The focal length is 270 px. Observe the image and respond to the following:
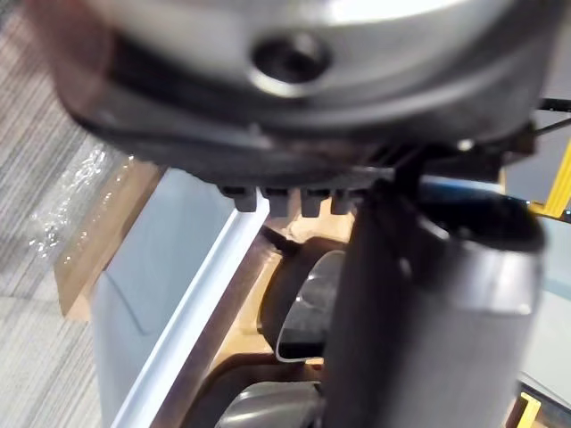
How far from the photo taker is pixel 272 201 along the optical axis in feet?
0.378

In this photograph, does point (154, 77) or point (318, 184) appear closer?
point (154, 77)

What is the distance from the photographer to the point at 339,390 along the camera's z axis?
0.216 feet

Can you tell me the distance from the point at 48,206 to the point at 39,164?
9.2 cm

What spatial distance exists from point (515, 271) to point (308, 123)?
0.046m

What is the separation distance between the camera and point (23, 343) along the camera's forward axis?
644mm

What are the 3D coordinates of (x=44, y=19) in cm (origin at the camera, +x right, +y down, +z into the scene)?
(-4.2, -3.5, 4.3)

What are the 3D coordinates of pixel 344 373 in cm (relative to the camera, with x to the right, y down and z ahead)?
(1.2, 3.4, 6.4)

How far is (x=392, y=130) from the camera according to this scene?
0.051m

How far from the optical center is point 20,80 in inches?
19.36

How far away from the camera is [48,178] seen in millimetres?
572

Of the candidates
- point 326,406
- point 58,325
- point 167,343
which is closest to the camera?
point 326,406

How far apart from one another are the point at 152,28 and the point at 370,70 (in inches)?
1.34

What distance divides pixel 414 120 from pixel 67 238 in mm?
810

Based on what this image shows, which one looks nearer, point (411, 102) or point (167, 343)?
point (411, 102)

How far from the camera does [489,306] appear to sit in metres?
0.047

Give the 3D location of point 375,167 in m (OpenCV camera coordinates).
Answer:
(0.018, -0.014, 0.061)

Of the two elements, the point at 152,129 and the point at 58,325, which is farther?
the point at 58,325

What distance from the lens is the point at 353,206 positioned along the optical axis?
0.105m

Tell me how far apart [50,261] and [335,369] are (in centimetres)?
81.0

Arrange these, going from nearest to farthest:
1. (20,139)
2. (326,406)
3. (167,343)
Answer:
(326,406) → (167,343) → (20,139)

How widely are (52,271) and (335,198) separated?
806 millimetres

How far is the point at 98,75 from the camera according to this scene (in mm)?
44
